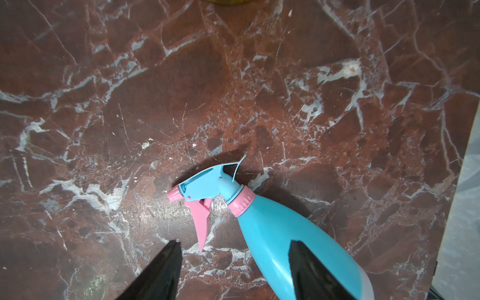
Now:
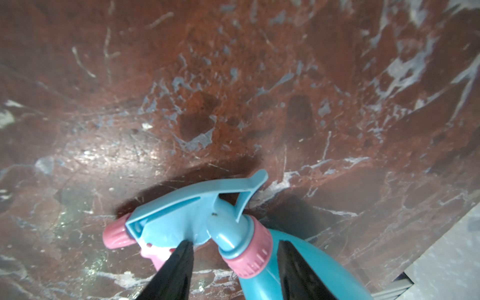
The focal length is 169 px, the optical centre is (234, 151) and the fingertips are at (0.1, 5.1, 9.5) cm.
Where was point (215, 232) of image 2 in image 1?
[221, 187]
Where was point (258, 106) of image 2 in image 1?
[241, 132]
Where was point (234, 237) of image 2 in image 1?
[231, 189]
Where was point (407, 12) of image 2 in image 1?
[299, 87]
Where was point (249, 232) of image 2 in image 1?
[240, 188]
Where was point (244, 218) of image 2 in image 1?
[238, 183]
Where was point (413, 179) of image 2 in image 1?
[362, 172]
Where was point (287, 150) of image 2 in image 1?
[261, 154]
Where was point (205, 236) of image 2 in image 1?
[217, 191]
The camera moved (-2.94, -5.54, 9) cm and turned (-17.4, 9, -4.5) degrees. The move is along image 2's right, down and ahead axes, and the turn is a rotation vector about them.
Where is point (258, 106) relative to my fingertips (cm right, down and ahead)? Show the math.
Same point in image 1: (241, 132)
Lens distortion: small
With the camera's turn undone = (241, 132) rotated by (17.4, -9, 4.5) degrees = (217, 76)
Shift in x = 217 − 258 = -41 px
Pixels from centre = 217 − 234 = -17 px
Depth = (focal length × move right − pixels from centre × move ahead) ÷ shift = (169 × (-2.94) − (-17) × 9) ÷ (-41) = (-496.86 − (-153)) ÷ (-41) = -343.86 ÷ (-41) = 8.4 cm
Right of the camera = (x − centre x) × depth ÷ focal length = (258 − 234) × 8.4 ÷ 169 = 1.2 cm
Down from the camera = (y − centre y) × depth ÷ focal length = (106 − 151) × 8.4 ÷ 169 = -2.2 cm
Offset = (right, down, depth) − fingertips = (1.2, -2.2, 8.4) − (0.1, 5.1, 9.5) = (1.1, -7.3, -1.1) cm
Between the fingers? no
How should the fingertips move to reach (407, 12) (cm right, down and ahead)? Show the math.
Same point in image 1: (299, 87)
Lens distortion: small
With the camera's turn undone = (299, 87) rotated by (17.4, -9, 4.5) degrees = (286, 30)
Shift in x = 286 − 407 = -121 px
Pixels from centre = 286 − 234 = 52 px
Depth = (focal length × move right − pixels from centre × move ahead) ÷ shift = (169 × (-2.94) − 52 × 9) ÷ (-121) = (-496.86 − 468) ÷ (-121) = -964.86 ÷ (-121) = 8.0 cm
Right of the camera ≈ 8.2 cm
Down from the camera ≈ -6.1 cm
Offset = (right, down, depth) − fingertips = (8.2, -6.1, 8.0) − (0.1, 5.1, 9.5) = (8.1, -11.2, -1.5) cm
Between the fingers? no
